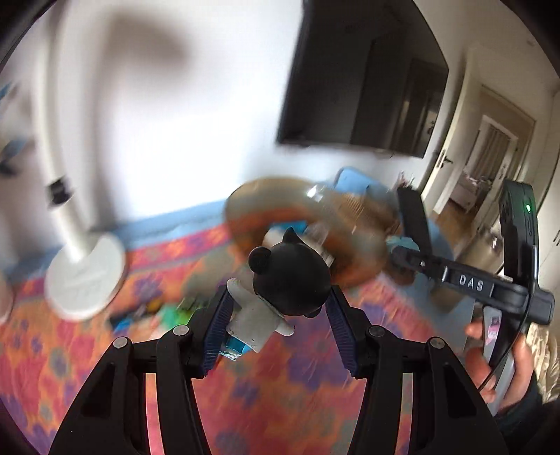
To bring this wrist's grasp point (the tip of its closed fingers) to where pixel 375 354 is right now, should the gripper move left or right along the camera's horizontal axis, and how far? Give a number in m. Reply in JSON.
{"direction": "right", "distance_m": 0.034}

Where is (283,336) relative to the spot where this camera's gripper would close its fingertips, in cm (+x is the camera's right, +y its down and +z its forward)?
(0.8, 9.1, 11.1)

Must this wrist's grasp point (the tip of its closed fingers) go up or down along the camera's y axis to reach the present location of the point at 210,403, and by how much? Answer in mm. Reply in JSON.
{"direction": "down", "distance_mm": 138}

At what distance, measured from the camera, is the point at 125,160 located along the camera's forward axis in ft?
0.906

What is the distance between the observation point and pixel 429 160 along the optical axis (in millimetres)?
1347

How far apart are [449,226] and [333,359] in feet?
11.405

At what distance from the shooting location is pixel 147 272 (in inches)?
10.45

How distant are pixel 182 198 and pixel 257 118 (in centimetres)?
22.0

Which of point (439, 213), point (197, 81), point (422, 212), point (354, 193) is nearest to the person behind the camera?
point (197, 81)

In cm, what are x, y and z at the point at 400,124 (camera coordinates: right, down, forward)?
(39.0, -34.8, 53.8)

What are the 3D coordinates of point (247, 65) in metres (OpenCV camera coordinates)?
(-0.053, -0.300, 0.296)

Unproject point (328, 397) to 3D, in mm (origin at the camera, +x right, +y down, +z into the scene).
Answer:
(58, 184, 187)

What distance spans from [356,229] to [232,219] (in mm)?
233

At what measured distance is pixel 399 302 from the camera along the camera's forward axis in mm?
313

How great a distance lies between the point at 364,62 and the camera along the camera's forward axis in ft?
1.003

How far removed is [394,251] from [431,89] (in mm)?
830

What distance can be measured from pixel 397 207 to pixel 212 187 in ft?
1.317

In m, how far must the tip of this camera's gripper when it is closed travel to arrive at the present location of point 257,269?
0.037

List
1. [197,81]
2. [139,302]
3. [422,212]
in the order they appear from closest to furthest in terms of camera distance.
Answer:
[139,302], [197,81], [422,212]

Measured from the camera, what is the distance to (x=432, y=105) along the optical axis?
0.608 meters

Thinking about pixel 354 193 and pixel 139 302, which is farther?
pixel 354 193

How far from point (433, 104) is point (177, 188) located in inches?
39.37

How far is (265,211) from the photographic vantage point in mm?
421

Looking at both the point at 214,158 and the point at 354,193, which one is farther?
the point at 354,193

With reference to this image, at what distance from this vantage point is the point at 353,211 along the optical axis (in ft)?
1.327

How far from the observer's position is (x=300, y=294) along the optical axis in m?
0.095
